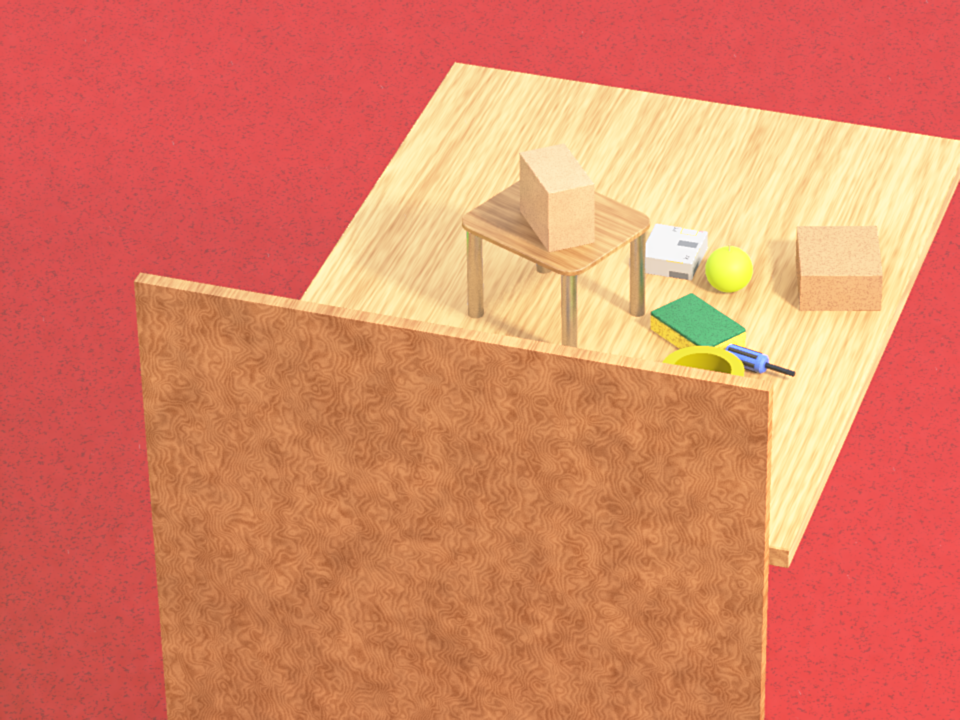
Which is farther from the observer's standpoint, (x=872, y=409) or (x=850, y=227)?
(x=872, y=409)

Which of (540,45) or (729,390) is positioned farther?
(540,45)

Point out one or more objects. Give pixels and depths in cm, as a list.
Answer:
- box (556,197): 540.5 cm

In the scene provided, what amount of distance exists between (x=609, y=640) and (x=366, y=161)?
2.576 m

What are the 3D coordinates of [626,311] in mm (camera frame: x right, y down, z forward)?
(195, -65, 5598)

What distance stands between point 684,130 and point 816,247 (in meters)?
0.432

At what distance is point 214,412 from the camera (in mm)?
5121

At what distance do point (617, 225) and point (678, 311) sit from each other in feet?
0.478

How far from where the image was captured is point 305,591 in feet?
17.176

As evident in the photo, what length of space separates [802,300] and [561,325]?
13.40 inches

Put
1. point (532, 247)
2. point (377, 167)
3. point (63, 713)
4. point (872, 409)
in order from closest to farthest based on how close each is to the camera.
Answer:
point (532, 247) < point (63, 713) < point (872, 409) < point (377, 167)

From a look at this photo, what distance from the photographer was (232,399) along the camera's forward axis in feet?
16.733

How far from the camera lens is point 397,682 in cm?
527.0

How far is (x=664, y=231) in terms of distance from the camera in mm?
5706

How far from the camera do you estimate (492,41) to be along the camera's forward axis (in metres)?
7.918

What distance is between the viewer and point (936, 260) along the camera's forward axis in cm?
727.5

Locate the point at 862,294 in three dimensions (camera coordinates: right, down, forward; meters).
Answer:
(0.508, -0.087, 5.574)

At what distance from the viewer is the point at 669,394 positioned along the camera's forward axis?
192.30 inches
